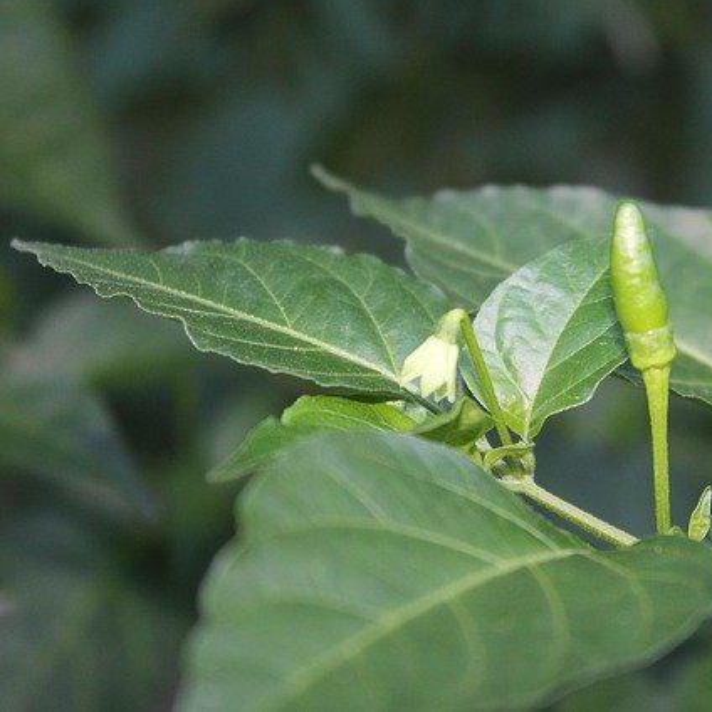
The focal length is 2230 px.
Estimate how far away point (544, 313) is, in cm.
33.8
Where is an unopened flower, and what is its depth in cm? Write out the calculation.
Location: (437, 360)
Edges: (424, 395), (454, 309)
Size in the image = √((454 − 424)² + (395 − 309)²) = 91 px
Actual size ≈ 1.3 cm
Distance = focal length × actual size ÷ size in the image = 2230 × 1.3 ÷ 91 = 31.9 cm
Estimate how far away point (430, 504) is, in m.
0.280
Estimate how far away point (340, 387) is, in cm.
33.4
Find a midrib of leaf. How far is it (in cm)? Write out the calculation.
Location: (225, 311)
Edges: (31, 251), (393, 375)
Size in the image = √((393 − 31)² + (375 − 251)²) = 383 px
Actual size ≈ 5.7 cm
Distance = focal length × actual size ÷ size in the image = 2230 × 5.7 ÷ 383 = 33.2 cm
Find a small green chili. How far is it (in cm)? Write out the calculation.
Location: (647, 338)
Edges: (627, 204), (670, 529)
Size in the image = √((670 − 627)² + (529 − 204)²) = 328 px
Actual size ≈ 4.7 cm
Distance = focal length × actual size ÷ size in the image = 2230 × 4.7 ÷ 328 = 32.0 cm
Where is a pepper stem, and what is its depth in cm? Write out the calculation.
Location: (659, 442)
Edges: (655, 366), (664, 533)
Size in the image = √((664 − 655)² + (533 − 366)²) = 167 px
Actual size ≈ 2.4 cm
Distance = focal length × actual size ÷ size in the image = 2230 × 2.4 ÷ 167 = 32.0 cm
